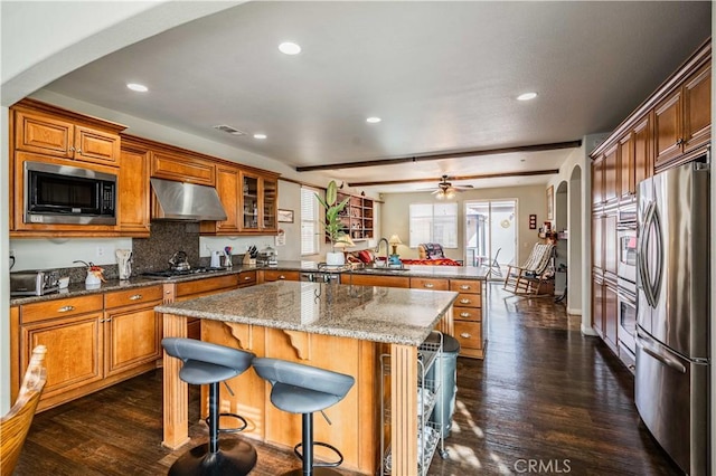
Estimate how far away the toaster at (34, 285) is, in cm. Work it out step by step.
Edge pixels: (9, 283), (58, 283)
Actual size ≈ 36.5 cm
Size in pixels = 58 - 9 = 49 px
Focal length ≈ 350 px
Depth = focal length × actual size / size in pixels = 350 × 36.5 / 49 = 260.7 cm
